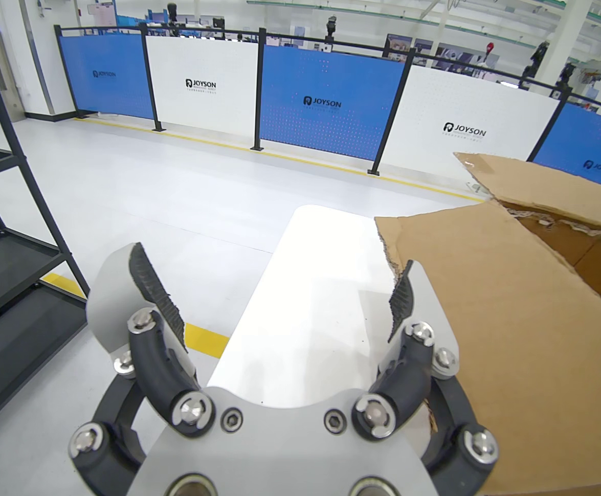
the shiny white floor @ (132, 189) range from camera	180.3 centimeters
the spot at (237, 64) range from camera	257.6 centimeters
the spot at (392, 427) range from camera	5.4 centimeters
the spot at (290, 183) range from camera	230.6 centimeters
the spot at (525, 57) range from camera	363.5 centimeters
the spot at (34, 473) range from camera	52.9 centimeters
